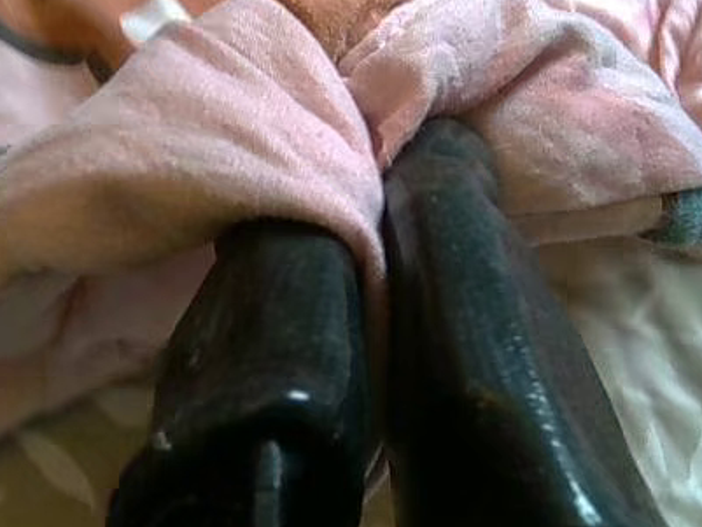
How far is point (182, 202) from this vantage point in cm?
6.4

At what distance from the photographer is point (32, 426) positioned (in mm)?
287

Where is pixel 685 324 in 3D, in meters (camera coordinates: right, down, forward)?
(0.146, 0.027, 0.309)

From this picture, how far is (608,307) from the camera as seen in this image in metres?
0.306

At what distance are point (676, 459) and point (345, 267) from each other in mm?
274

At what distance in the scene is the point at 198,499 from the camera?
0.068 meters

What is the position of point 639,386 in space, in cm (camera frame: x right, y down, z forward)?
(12.1, 5.1, 29.8)

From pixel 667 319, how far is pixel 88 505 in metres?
0.254

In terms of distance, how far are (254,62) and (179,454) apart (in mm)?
46

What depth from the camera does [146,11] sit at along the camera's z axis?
0.276m

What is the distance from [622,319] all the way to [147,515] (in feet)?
0.900

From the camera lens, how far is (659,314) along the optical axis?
30.9 cm

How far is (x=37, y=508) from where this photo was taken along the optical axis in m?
0.281

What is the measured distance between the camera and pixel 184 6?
28.1cm

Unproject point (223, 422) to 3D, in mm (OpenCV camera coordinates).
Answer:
(-13, 16, 69)

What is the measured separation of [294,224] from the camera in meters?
0.062
